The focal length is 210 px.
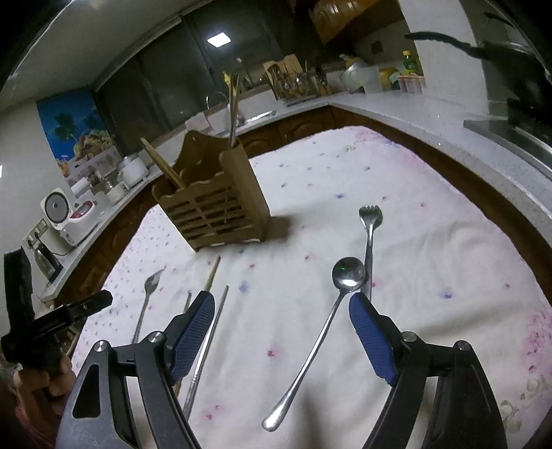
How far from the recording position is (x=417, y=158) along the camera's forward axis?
32.9 centimetres

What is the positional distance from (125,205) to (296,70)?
1.58 metres

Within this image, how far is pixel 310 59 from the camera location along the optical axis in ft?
4.51

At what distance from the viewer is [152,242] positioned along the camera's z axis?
1.559 feet

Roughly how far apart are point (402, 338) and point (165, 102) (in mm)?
2401

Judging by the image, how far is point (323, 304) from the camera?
0.640ft

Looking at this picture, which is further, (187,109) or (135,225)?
(187,109)

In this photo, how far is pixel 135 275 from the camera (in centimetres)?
38.4

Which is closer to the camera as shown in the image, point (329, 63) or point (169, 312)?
point (169, 312)

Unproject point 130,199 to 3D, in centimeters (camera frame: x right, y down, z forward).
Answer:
(-103.6, -26.0, 119.6)

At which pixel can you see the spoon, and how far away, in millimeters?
(317, 341), 168 millimeters

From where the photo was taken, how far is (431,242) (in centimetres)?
19.1

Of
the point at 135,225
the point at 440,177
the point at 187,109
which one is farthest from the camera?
the point at 187,109

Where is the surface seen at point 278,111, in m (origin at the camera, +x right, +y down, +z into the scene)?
(-0.009, -0.876, 1.304)

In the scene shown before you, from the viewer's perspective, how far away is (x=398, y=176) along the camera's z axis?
30.8 cm

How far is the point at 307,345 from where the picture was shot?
169 millimetres

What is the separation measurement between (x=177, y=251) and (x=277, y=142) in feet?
3.58

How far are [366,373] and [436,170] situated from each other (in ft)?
1.24
